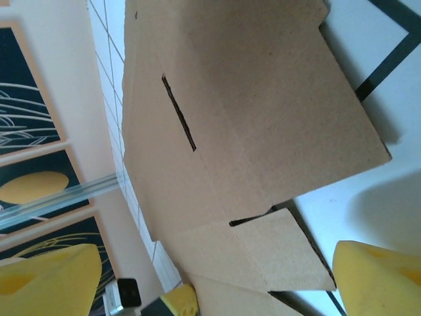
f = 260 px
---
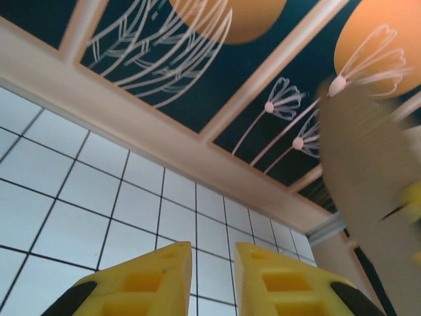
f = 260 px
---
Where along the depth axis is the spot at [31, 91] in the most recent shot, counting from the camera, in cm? Roughly 55.4 cm.
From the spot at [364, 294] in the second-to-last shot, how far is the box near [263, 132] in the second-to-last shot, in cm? About 7.8 cm.
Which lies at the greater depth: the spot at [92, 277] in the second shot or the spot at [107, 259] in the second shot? The spot at [107, 259] in the second shot.
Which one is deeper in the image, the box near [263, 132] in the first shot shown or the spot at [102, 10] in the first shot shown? It would be the spot at [102, 10] in the first shot shown.
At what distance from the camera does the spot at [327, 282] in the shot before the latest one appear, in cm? 12.2 cm from the camera.
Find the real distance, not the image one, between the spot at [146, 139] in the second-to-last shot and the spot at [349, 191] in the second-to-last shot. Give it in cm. It comes to 26.8 cm.
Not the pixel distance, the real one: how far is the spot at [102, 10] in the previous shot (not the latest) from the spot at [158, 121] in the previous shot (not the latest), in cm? Just about 18.5 cm.
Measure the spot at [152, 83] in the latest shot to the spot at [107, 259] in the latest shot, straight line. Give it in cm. I get 36.3 cm.
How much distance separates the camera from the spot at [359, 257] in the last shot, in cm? Roughly 83.2 cm.
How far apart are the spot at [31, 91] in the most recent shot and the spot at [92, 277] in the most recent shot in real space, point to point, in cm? Best guess: 62.6 cm.
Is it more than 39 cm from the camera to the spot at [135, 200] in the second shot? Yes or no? Yes.
